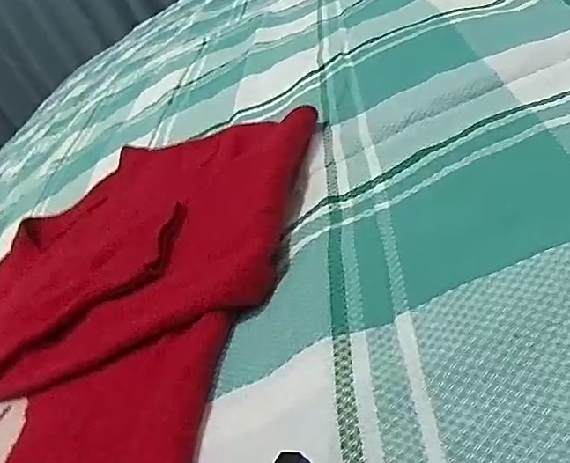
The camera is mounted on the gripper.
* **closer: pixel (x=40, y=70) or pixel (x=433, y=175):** pixel (x=433, y=175)
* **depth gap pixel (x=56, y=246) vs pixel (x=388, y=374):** 0.26 m
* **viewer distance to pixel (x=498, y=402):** 0.12 m
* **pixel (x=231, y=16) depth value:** 0.78 m
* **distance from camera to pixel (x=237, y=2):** 0.87 m
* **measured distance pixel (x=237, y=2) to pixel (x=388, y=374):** 0.85 m
